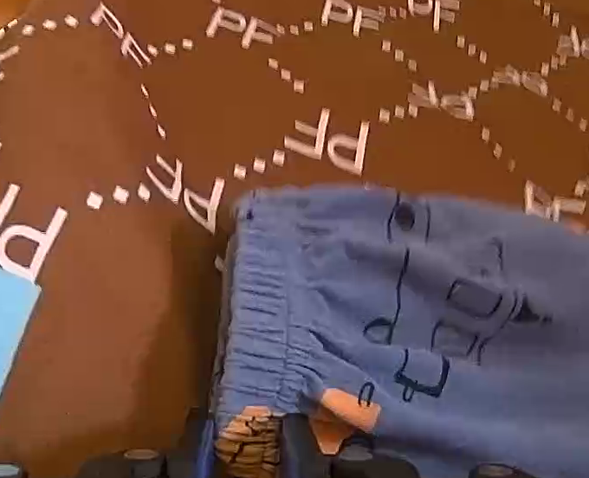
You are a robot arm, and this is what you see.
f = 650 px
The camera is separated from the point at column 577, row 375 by 20.7 centimetres.
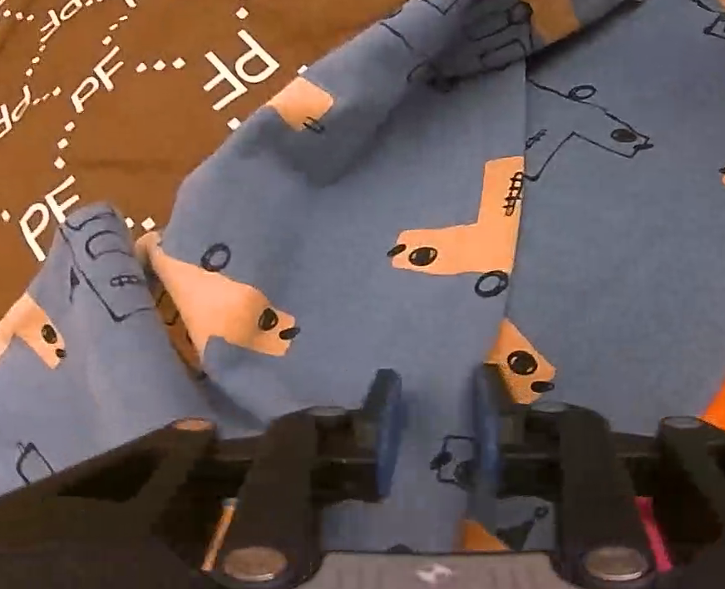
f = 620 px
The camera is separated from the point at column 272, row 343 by 17.8 centimetres.
